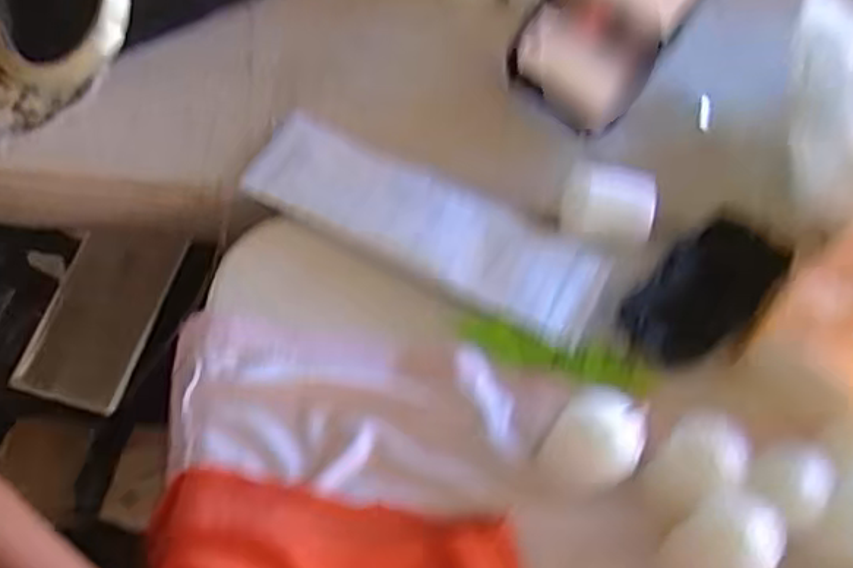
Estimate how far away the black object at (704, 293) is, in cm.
46.2
